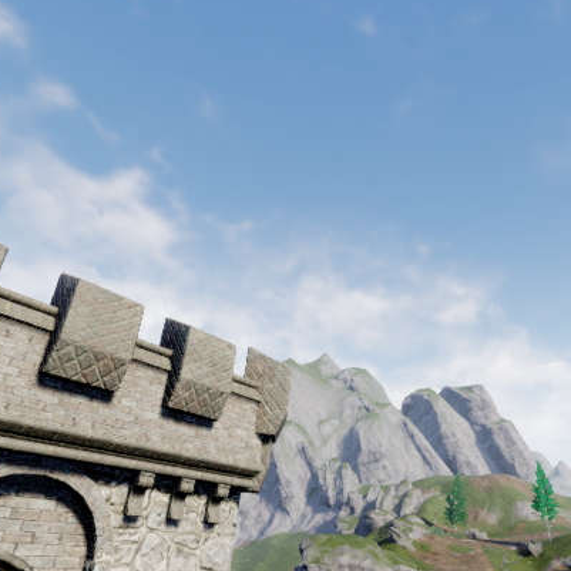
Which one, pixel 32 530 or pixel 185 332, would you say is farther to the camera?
pixel 185 332

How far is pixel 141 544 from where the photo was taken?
29.5 feet

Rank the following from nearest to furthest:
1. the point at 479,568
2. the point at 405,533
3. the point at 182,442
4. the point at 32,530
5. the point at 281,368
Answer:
the point at 32,530 → the point at 182,442 → the point at 281,368 → the point at 479,568 → the point at 405,533

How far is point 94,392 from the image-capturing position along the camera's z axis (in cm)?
877

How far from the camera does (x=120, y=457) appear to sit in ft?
29.1

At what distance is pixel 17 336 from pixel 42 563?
4086 millimetres

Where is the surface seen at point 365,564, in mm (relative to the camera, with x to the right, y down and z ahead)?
(8932, 31427, 47863)

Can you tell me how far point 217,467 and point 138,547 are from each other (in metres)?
2.20

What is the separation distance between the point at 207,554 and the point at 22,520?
3.98 metres

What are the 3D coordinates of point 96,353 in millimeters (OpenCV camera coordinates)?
(-3469, 1334, 8513)

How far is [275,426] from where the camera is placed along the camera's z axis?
446 inches

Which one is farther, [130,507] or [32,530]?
[130,507]

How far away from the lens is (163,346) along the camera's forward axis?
10.7 m

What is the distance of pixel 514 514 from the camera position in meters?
74.1

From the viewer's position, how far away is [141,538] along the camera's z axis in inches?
356

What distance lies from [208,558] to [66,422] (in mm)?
4653

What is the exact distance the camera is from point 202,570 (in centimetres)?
976

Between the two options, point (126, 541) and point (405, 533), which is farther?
point (405, 533)

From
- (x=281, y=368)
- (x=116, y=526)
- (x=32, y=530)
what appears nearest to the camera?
(x=32, y=530)

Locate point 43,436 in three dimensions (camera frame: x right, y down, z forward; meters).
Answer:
(-4.20, 2.70, 7.97)

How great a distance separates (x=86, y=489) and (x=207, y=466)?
100 inches

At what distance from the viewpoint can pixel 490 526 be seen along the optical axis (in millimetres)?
73437

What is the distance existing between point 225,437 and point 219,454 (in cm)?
42
